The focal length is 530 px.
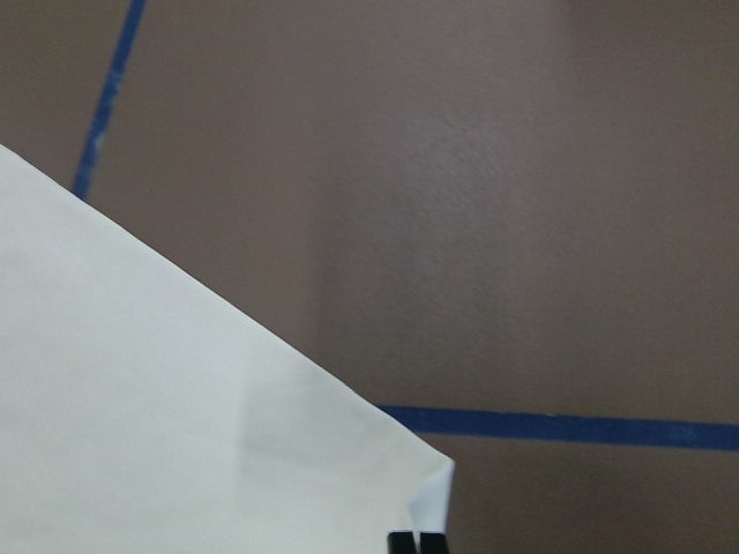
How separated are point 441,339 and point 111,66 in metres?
0.245

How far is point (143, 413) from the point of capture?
0.229 meters

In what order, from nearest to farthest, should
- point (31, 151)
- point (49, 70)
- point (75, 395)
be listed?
point (75, 395), point (31, 151), point (49, 70)

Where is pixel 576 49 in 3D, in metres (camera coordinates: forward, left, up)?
(0.278, -0.107, 0.118)

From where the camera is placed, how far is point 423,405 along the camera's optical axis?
0.720ft

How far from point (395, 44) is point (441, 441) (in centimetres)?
20.9

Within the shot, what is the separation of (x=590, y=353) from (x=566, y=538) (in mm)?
72

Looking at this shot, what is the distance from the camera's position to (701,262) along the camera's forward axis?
0.230 m

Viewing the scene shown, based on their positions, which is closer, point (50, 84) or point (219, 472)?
point (219, 472)

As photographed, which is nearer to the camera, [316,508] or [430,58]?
[316,508]

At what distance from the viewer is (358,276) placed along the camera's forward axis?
243 millimetres

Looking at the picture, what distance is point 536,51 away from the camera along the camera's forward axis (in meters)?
0.280

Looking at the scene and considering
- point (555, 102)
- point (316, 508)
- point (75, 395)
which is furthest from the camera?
point (555, 102)

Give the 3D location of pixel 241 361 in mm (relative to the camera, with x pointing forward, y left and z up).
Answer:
(233, 56, -38)

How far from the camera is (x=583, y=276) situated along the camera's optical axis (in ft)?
0.765

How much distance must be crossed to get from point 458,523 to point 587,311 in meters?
0.102

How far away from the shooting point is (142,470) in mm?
220

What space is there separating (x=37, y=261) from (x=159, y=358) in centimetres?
8.6

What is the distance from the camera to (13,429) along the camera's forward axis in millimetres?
232

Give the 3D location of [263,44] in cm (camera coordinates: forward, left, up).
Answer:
(30.1, 6.0, 13.0)

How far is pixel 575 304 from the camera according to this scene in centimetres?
22.9

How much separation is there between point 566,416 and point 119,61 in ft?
0.988

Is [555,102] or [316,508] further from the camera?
[555,102]
